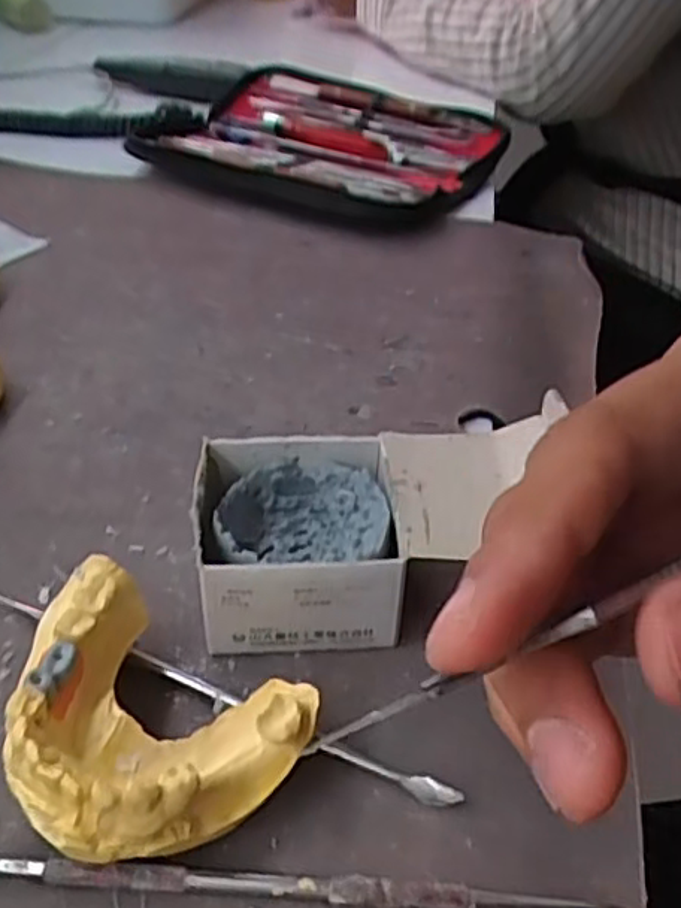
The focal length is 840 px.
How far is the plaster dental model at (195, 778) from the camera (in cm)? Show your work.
Endpoints: (36, 627), (283, 782)
Actual size: about 6.8 cm
Size in pixels = sqrt((283 - 36)^2 + (782 - 627)^2) = 292 px
Depth = focal length * actual size / size in pixels = 840 * 6.8 / 292 = 19.6 cm
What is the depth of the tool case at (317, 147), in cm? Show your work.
Endpoints: (131, 135), (451, 212)
Actual size: about 21.2 cm
Size in pixels = sqrt((451 - 131)^2 + (212 - 135)^2) = 329 px
Depth = focal length * actual size / size in pixels = 840 * 21.2 / 329 = 54.1 cm
